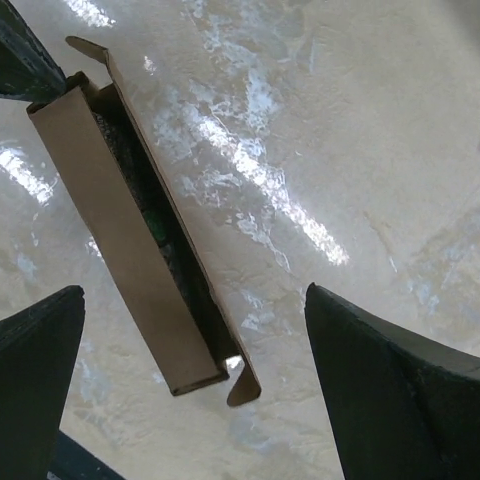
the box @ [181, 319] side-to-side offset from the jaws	Left 0.5 centimeters
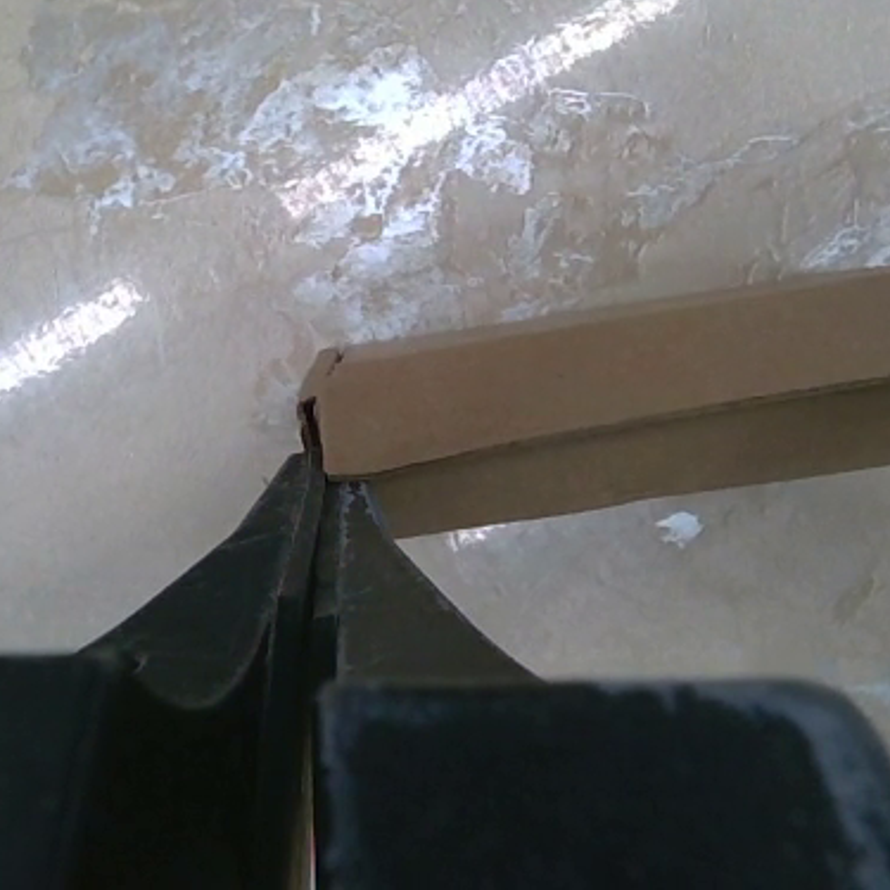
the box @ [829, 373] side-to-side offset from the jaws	Right 7.4 centimeters
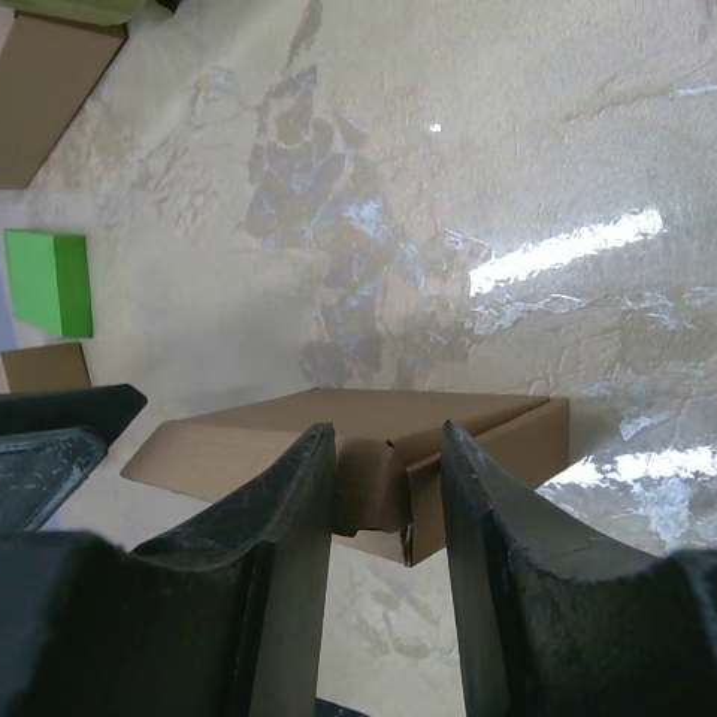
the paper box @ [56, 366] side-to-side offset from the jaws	Left 28.2 centimeters
